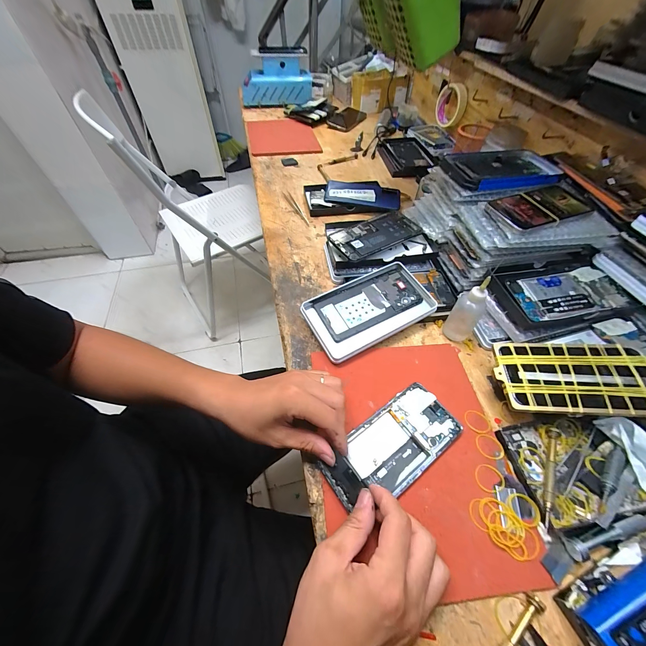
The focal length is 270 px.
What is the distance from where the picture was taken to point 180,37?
1231mm

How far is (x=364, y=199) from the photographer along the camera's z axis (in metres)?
0.58

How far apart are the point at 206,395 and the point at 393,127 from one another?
97.1cm

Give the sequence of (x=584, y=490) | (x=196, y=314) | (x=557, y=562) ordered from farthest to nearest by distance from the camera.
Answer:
(x=196, y=314) → (x=584, y=490) → (x=557, y=562)

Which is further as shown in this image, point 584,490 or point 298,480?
point 298,480

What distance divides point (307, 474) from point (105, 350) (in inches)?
11.20

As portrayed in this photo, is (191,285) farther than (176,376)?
Yes

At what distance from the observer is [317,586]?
0.20 m

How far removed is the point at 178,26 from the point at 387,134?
1184 mm

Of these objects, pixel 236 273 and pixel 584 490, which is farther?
pixel 236 273

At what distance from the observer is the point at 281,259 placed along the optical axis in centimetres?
49.3

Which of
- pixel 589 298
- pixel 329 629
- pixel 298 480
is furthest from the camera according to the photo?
pixel 298 480

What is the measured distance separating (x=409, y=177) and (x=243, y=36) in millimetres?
1469

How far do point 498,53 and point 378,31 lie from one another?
30.5 centimetres

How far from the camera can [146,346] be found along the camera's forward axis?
1.181ft

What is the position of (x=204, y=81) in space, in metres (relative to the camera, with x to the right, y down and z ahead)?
(-0.706, -1.441, 1.635)

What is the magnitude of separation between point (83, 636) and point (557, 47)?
988 mm

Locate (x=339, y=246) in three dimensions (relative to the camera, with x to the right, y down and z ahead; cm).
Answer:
(2.7, -12.4, 44.3)

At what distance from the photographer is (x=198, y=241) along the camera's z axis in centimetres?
98.3

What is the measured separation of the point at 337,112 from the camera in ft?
2.93

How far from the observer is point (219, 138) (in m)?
1.92

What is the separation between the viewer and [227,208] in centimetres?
108.0

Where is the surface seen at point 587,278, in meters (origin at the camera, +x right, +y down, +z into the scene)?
(0.373, -0.063, 0.387)
